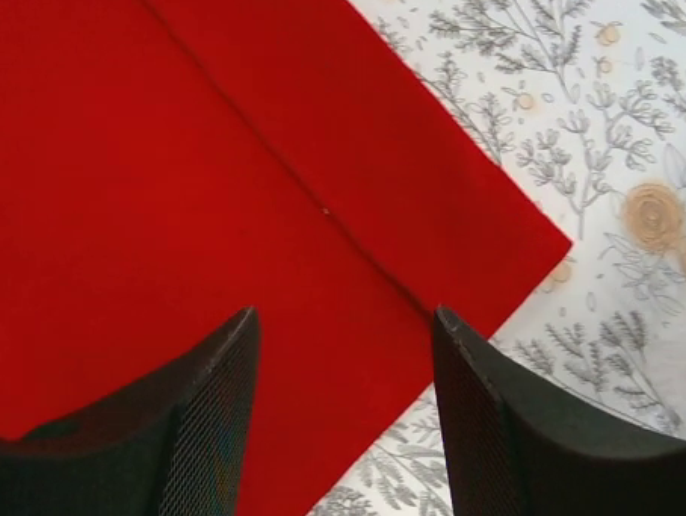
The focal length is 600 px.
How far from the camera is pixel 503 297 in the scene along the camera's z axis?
294mm

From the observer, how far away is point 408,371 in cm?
29.5

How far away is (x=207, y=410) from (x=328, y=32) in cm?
25.1

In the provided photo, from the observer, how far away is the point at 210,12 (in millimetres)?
295

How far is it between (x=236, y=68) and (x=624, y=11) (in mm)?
226

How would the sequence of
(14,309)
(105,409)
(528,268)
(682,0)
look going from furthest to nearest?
(682,0) > (528,268) > (14,309) > (105,409)

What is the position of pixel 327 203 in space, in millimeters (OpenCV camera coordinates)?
(-8, -27, 295)

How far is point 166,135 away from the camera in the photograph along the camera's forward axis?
11.34 inches

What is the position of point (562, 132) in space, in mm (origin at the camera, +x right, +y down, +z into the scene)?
(121, -69, 322)

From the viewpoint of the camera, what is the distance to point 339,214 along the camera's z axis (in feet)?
0.969

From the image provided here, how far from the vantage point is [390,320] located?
0.296 metres

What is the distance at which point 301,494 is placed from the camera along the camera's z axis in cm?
28.2

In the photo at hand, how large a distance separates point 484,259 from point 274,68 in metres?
0.142

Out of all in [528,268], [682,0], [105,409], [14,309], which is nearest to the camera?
[105,409]

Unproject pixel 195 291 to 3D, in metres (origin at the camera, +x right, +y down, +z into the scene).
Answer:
(-0.070, 0.016, 0.283)

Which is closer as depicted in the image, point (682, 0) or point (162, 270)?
point (162, 270)

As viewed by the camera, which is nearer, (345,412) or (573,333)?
(345,412)

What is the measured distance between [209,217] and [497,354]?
0.204 metres

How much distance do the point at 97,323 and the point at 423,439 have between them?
0.166 m

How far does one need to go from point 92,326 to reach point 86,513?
23.9 cm

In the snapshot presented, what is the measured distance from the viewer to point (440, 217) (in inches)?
11.79

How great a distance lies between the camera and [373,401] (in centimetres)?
29.1

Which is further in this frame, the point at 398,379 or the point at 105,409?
the point at 398,379
